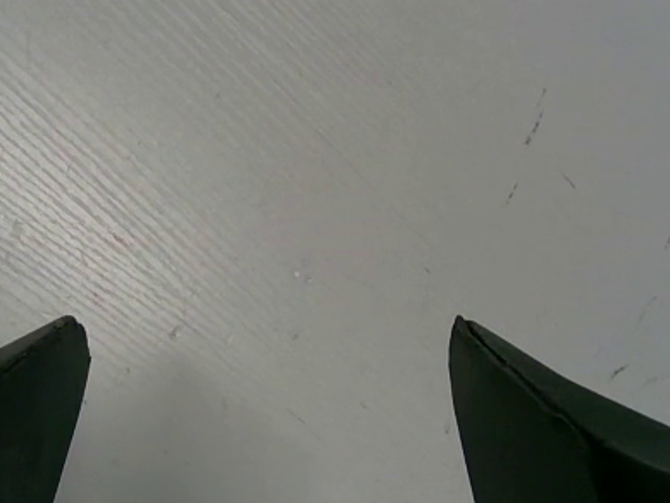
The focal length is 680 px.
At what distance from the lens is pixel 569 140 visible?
1.128 feet

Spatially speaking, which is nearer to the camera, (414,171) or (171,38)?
(171,38)

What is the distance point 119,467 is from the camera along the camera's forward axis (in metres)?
0.226

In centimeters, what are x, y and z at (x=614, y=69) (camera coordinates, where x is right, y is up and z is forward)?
(14.7, 9.6, 36.5)

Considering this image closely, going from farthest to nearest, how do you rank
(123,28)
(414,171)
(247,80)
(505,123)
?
(505,123) > (414,171) > (247,80) > (123,28)

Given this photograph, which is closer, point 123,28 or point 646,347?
point 123,28

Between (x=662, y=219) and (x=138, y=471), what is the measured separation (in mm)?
296

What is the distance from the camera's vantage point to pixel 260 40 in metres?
0.269

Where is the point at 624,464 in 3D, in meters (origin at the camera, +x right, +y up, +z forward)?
(0.032, -0.023, 0.075)

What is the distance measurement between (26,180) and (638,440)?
0.203 meters

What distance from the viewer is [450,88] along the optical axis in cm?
31.2

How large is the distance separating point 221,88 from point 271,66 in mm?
24

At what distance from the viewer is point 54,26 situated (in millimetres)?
232

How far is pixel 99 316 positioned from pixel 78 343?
9.0 cm

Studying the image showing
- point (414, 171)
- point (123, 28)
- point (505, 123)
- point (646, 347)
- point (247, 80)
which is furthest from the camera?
point (646, 347)

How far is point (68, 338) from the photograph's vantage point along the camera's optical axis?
0.135 metres

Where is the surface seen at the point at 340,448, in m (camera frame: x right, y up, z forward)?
(0.002, -0.078, 0.266)

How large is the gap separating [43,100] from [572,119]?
0.250 meters

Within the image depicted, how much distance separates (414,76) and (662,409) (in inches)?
8.42

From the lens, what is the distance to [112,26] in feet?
0.792

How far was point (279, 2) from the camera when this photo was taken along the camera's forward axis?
275 mm

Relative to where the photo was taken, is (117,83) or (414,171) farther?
(414,171)

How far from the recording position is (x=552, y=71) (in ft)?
1.126
